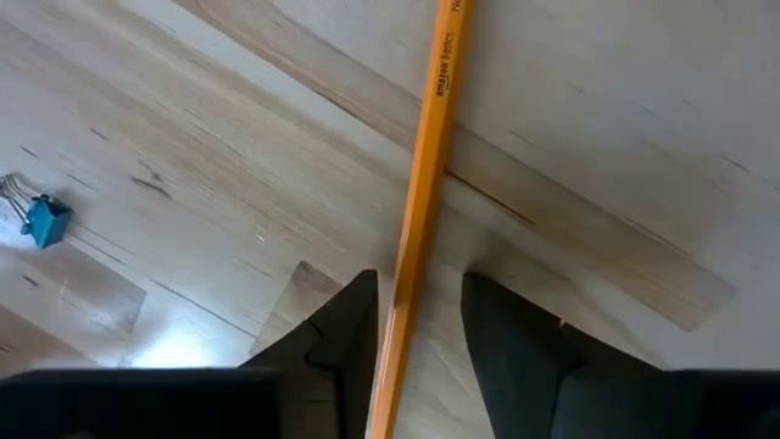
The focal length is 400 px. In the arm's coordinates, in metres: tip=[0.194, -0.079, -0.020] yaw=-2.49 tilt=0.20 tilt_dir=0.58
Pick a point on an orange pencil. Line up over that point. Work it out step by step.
Orange pencil: pixel (436, 117)
Where the gripper would land: (429, 291)
Gap right in the image ≈ 0.001 m
Gap up in the image ≈ 0.047 m
Image right, in the arm's axes = (cos(yaw), sin(yaw)) = (cos(-2.49), sin(-2.49)) = (-0.795, -0.606)
Image up, in the arm's axes = (-sin(yaw), cos(yaw)) = (0.606, -0.795)
Move = gap right · image right + gap up · image up = 0.001 · (-0.795, -0.606) + 0.047 · (0.606, -0.795) = (0.028, -0.038) m
Goal = tip + move = (0.194, -0.079) + (0.028, -0.038) = (0.222, -0.117) m
Distance to move = √(0.028² + (-0.038)²) = 0.047 m
Lined up before the move (within 0.02 m)? 0.047 ≥ 0.02, so no
